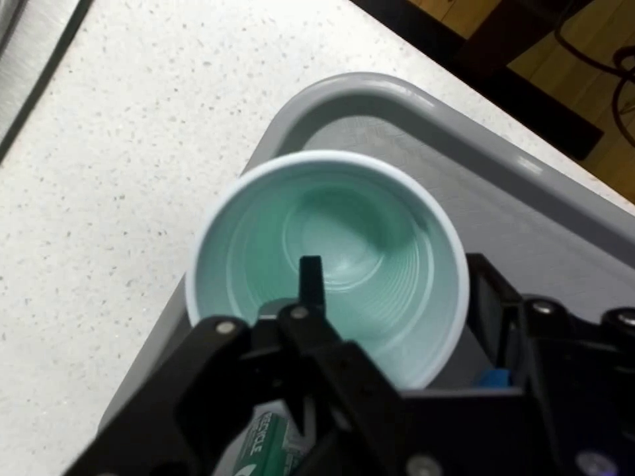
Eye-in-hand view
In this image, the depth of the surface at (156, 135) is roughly 27.9 cm.
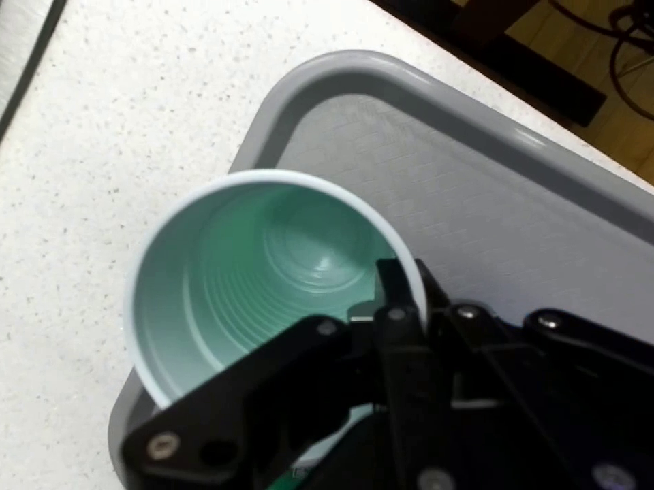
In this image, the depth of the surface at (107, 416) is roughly 31.6 cm.
